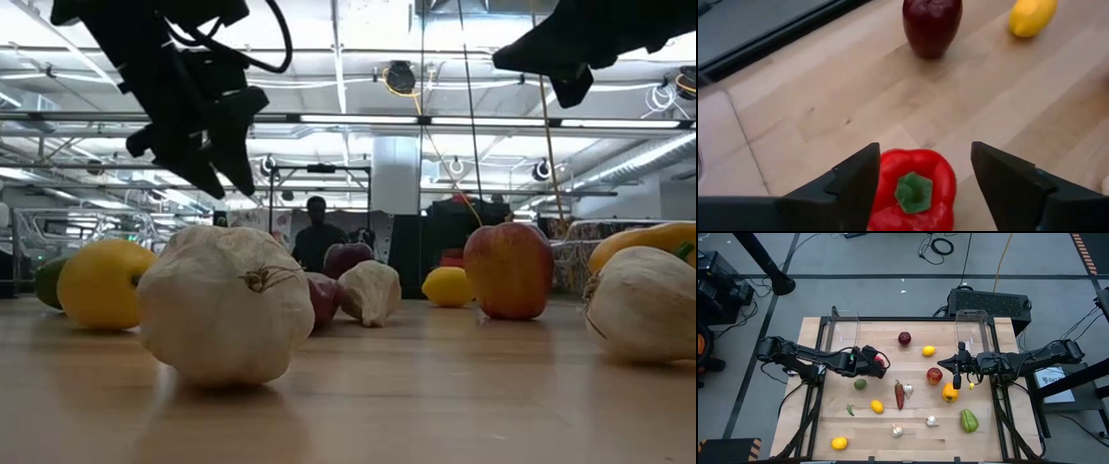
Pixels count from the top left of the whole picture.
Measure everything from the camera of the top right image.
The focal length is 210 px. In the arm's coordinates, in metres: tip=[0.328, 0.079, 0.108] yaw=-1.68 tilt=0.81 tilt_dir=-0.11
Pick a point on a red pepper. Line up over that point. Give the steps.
Red pepper: pixel (913, 192)
Going straight down, the gripper lands at: (918, 172)
Error right in the picture ≈ -0.005 m
Error up in the picture ≈ -0.014 m
Picture right, in the arm's axes = (cos(yaw), sin(yaw)) = (cos(-1.68), sin(-1.68)) = (-0.109, -0.994)
Picture up, in the arm's axes = (-sin(yaw), cos(yaw)) = (0.994, -0.109)
Move = error right · picture right + error up · picture up = -0.005 · (-0.109, -0.994) + (-0.014) · (0.994, -0.109) = (-0.013, 0.006) m
Goal = tip + move = (0.328, 0.079) + (-0.013, 0.006) = (0.315, 0.085) m
Length of the move = √((-0.013)² + 0.006²) = 0.014 m
Lined up already (within 0.02 m)? 0.014 < 0.02, so yes
